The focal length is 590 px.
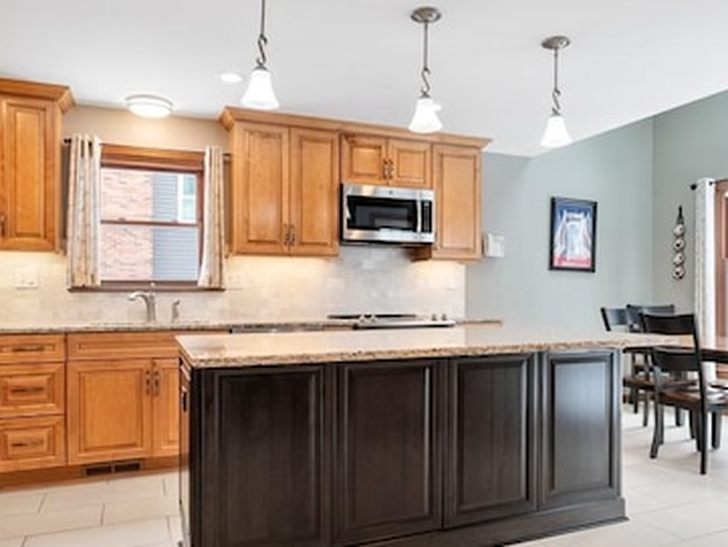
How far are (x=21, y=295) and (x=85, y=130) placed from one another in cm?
123

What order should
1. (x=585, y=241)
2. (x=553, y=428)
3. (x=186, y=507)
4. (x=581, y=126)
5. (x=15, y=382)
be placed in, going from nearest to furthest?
(x=186, y=507), (x=553, y=428), (x=15, y=382), (x=581, y=126), (x=585, y=241)

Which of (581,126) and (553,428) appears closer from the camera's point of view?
(553,428)

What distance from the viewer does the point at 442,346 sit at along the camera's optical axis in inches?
94.1

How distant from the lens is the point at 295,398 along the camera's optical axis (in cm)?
224

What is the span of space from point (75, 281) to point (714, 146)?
577cm

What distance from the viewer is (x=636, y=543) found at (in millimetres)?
2598

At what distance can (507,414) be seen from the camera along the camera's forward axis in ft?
8.57

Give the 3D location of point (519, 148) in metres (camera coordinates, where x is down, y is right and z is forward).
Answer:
(-1.14, 1.43, 5.51)

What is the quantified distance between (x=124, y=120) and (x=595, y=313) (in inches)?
189

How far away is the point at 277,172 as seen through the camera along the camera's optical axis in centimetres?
446

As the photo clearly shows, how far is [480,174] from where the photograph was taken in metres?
5.24

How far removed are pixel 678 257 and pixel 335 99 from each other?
13.4ft

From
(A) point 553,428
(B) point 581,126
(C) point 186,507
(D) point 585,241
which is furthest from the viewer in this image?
(D) point 585,241

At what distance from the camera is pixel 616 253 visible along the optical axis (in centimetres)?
631

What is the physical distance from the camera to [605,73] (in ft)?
11.8

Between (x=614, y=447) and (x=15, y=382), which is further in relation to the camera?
(x=15, y=382)

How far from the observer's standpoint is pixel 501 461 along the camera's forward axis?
8.55ft

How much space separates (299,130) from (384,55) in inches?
52.2

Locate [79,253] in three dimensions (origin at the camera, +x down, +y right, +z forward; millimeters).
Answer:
(-130, -1932, 4096)

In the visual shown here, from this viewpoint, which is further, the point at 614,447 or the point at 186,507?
the point at 614,447

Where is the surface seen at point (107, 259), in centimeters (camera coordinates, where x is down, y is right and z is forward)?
(-9, -183, 431)

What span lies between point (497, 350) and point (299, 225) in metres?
2.42
